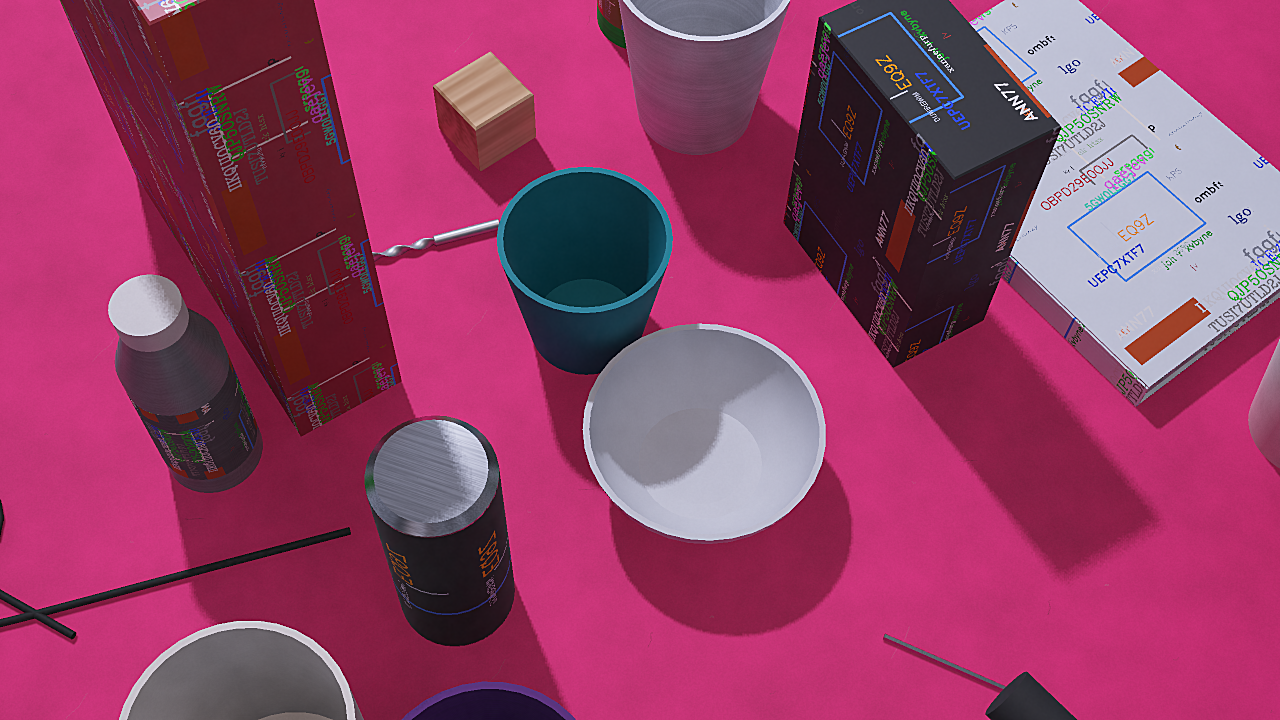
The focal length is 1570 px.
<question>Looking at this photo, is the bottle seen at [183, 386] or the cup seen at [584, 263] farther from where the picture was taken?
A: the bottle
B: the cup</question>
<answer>B</answer>
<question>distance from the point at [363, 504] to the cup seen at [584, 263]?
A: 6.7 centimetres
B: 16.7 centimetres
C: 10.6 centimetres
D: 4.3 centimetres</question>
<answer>B</answer>
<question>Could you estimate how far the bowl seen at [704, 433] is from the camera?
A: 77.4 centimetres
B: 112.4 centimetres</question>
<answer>A</answer>
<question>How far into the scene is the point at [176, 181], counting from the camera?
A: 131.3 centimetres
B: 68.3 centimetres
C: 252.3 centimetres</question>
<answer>B</answer>
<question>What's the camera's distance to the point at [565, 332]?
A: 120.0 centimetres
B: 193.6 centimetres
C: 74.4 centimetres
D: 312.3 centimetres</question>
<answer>C</answer>
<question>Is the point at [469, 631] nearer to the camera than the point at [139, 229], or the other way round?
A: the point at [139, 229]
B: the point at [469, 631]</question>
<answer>B</answer>
